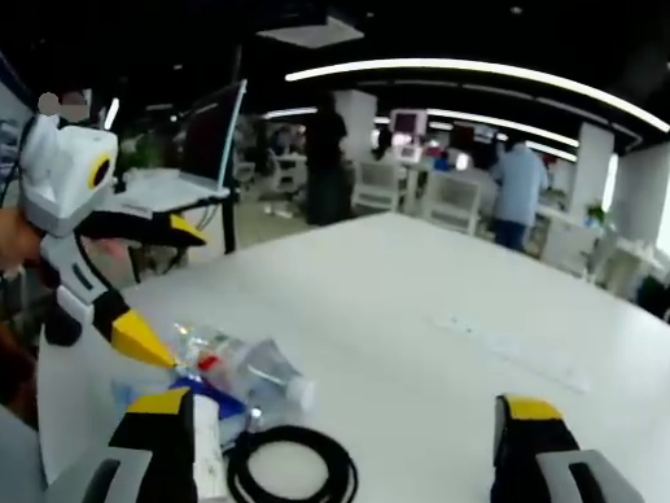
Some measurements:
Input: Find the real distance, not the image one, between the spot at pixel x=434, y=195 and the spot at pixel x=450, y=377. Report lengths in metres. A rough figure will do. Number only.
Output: 2.38
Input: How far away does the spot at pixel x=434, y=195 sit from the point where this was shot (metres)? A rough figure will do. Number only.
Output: 2.43
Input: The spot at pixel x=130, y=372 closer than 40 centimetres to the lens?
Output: yes
